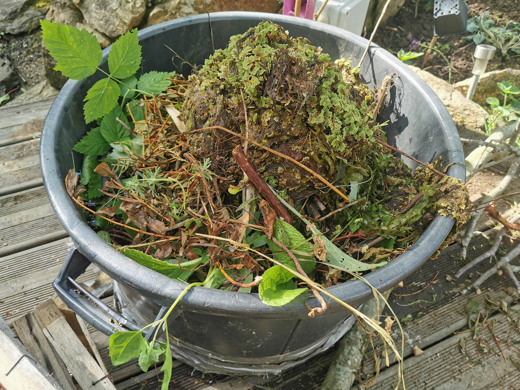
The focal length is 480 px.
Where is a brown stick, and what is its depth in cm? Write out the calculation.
Pixel: (279, 155)
Endpoints: (187, 132), (349, 199)
Apparent size = √((349 − 187)² + (199 − 132)²) = 175 px
Actual size ≈ 20.8 cm
Distance = focal length × actual size / apparent size = 480 × 20.8 / 175 = 57.1 cm
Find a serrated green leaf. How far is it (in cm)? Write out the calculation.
Pixel: (162, 265)
Endpoints: (117, 250), (192, 272)
Apparent size = √((192 − 117)² + (272 − 250)²) = 78 px
Actual size ≈ 8.8 cm
Distance = focal length × actual size / apparent size = 480 × 8.8 / 78 = 54.2 cm
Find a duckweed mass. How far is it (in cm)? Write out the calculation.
Pixel: (309, 134)
Endpoints: (203, 65), (459, 226)
Apparent size = √((459 − 203)² + (226 − 65)²) = 302 px
Actual size ≈ 37.4 cm
Distance = focal length × actual size / apparent size = 480 × 37.4 / 302 = 59.4 cm
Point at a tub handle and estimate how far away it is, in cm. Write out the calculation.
Pixel: (85, 298)
Endpoints: (62, 266), (114, 330)
Apparent size = √((114 − 62)² + (330 − 266)²) = 82 px
Actual size ≈ 9.9 cm
Distance = focal length × actual size / apparent size = 480 × 9.9 / 82 = 58.0 cm
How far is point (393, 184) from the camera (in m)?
0.648
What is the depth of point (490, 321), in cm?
80.8
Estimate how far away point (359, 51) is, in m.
0.769
